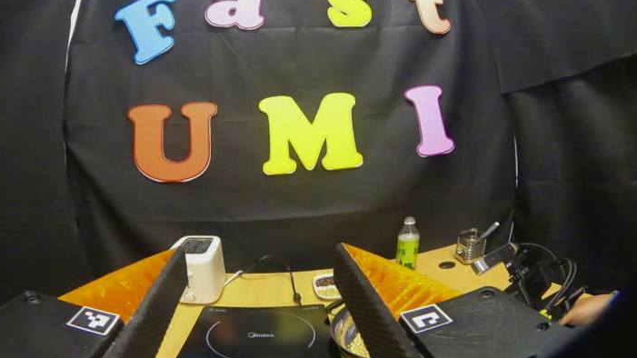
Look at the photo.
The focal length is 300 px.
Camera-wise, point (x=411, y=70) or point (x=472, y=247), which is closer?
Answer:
point (x=472, y=247)
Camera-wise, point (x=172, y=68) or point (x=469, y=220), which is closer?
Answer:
point (x=172, y=68)
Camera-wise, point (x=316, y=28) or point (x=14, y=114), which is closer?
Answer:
point (x=14, y=114)
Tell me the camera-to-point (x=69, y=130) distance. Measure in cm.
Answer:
73.7
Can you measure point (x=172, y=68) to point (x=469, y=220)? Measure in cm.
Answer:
123.6
